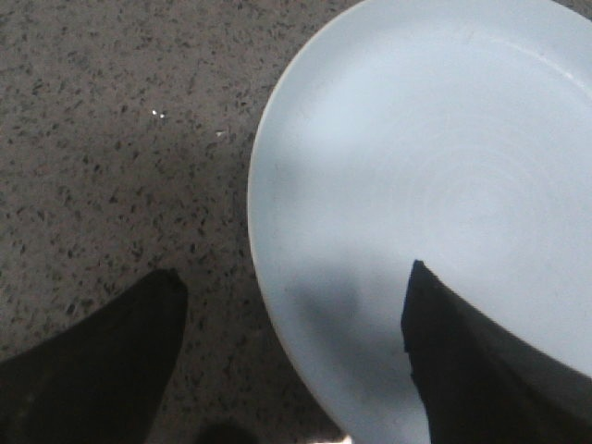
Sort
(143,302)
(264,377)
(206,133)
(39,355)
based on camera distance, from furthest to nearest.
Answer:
(206,133)
(264,377)
(143,302)
(39,355)

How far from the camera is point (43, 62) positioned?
173 millimetres

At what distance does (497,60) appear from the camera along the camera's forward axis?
7.72 inches

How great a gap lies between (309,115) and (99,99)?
0.260 ft

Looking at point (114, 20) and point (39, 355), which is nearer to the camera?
point (39, 355)

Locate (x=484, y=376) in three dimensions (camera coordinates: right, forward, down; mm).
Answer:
(32, 78, 30)

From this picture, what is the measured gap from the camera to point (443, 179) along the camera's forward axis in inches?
7.04

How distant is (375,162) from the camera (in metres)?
0.178

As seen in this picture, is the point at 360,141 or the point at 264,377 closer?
the point at 264,377

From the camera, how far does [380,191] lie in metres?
0.176

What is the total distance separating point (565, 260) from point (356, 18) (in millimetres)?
125

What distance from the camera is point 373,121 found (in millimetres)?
181

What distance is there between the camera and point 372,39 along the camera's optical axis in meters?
0.179

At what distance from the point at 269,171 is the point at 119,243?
0.057m

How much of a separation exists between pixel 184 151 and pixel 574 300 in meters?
0.161

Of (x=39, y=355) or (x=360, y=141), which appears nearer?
(x=39, y=355)

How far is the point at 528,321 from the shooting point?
0.172 metres

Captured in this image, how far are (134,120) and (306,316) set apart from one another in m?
0.096

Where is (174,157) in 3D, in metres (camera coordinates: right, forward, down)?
(-0.046, 0.169, -0.016)

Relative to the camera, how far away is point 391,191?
0.176m

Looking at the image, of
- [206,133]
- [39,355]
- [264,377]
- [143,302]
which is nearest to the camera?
[39,355]

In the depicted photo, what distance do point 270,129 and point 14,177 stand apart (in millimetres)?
91

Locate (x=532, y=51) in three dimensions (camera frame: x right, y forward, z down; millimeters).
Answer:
(101, 197, -65)
